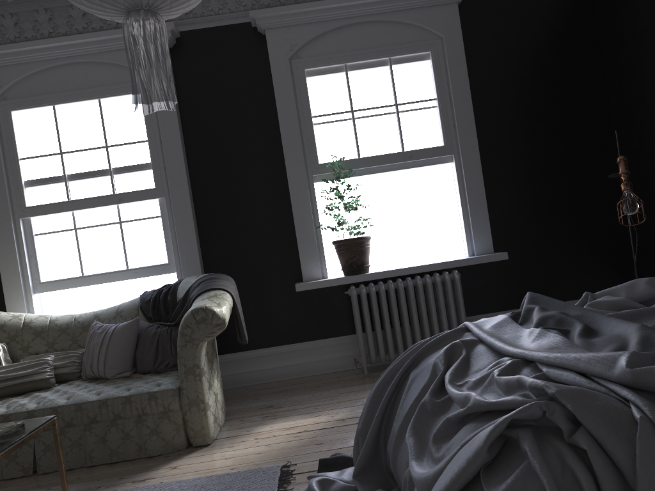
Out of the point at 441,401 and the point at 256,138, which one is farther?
the point at 256,138

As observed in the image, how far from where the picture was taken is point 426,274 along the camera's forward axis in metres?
5.24

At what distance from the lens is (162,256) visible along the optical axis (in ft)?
17.8

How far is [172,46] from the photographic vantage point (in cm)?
542

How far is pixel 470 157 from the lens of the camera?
17.7ft

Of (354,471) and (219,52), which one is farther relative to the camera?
(219,52)

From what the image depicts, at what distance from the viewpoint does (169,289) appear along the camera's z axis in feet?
15.6

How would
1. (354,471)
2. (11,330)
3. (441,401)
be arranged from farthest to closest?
(11,330), (354,471), (441,401)

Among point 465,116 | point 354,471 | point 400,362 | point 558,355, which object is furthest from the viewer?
point 465,116

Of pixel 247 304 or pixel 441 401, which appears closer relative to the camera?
pixel 441 401

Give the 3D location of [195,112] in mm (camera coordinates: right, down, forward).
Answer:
(-1269, -1391, 5450)

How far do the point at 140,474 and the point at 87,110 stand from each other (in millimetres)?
3472

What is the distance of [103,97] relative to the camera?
5317 millimetres

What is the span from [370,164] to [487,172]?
117 centimetres

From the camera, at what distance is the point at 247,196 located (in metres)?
5.48

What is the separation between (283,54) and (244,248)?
1.87 m

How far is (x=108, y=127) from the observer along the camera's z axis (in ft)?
17.5

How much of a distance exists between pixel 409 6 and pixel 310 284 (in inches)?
109

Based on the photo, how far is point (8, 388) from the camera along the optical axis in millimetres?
4235

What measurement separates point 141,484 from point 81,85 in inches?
149

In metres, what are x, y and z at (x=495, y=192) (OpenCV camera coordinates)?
(1.64, -0.63, 5.55)

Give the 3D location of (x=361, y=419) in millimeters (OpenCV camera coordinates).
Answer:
(174, 842, 2941)

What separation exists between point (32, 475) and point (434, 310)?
3.38 meters
